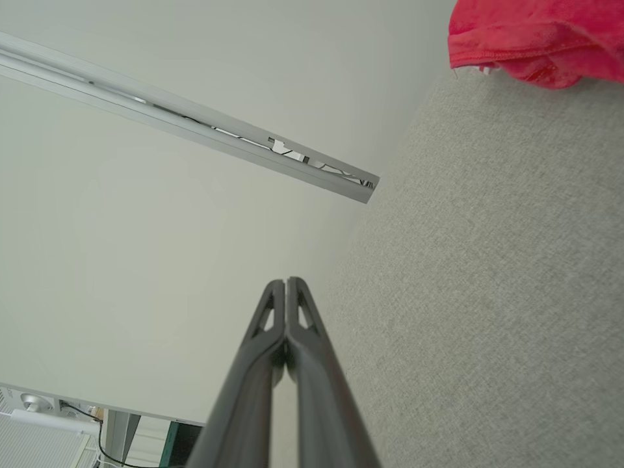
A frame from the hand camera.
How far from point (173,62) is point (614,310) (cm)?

71.3 cm

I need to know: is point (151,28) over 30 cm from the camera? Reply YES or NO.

YES

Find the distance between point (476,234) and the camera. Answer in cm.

22.6 cm

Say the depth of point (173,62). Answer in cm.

61.3 cm

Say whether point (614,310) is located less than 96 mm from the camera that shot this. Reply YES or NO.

NO

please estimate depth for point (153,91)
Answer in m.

0.630 m

